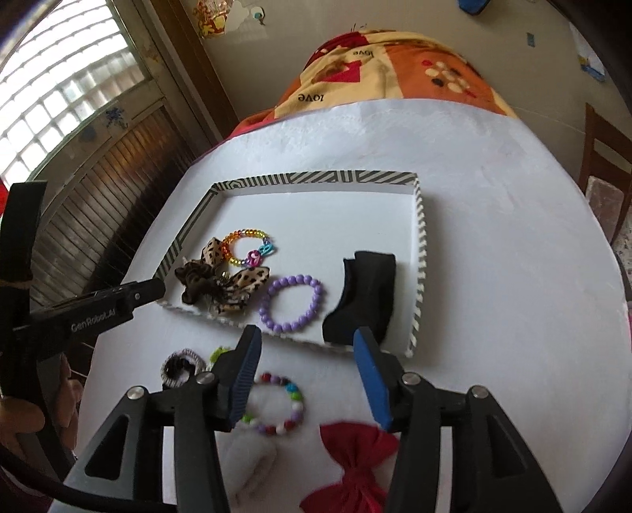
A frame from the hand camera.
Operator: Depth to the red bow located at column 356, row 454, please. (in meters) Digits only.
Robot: 0.143
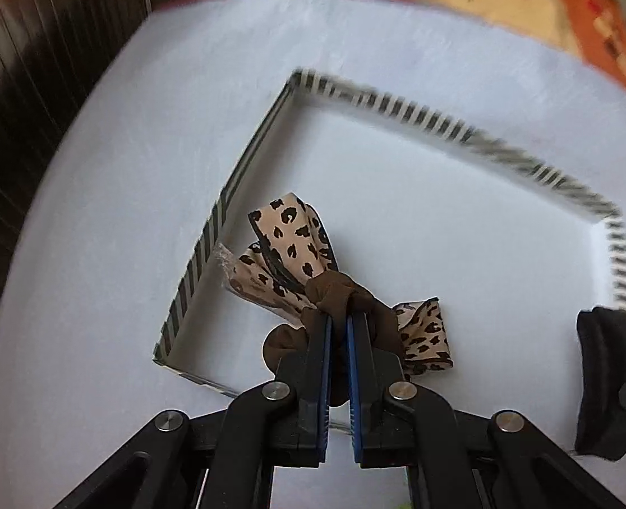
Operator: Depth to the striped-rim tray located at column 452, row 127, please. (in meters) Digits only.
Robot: 0.236
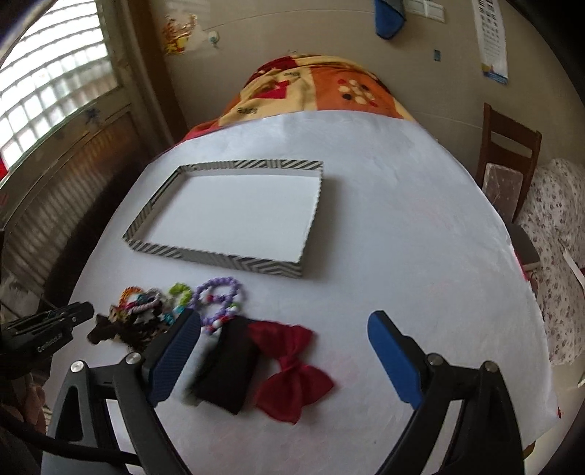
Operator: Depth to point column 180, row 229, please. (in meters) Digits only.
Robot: 0.369
